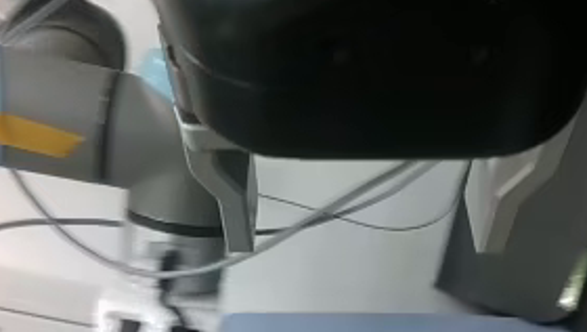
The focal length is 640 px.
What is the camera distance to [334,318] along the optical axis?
111.4cm

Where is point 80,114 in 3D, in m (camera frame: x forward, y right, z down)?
(0.404, -0.132, -0.031)

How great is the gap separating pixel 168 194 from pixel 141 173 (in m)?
0.022

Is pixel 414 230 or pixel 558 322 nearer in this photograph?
pixel 558 322

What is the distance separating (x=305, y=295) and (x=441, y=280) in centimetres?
29.0

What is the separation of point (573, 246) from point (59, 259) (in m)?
0.974

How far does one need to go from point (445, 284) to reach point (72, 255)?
2.453ft

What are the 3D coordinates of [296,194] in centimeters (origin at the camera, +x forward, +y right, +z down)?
(124.4, 0.6, 5.5)

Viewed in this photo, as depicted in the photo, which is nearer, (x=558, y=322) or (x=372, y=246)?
(x=558, y=322)

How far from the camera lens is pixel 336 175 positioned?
1.263m

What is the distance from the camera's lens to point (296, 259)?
128.7 cm

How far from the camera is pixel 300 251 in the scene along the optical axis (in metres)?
1.290

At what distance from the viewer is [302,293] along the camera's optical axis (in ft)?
4.221

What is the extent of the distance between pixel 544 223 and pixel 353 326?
43.0cm

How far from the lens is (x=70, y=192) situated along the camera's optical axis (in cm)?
124.2

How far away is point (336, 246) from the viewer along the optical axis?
1.309m

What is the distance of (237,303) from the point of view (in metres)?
1.256

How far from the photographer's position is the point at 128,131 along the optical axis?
40.5 centimetres

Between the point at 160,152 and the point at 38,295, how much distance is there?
2.645ft

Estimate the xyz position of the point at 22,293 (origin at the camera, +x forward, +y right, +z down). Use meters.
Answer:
(1.082, -0.458, 0.215)
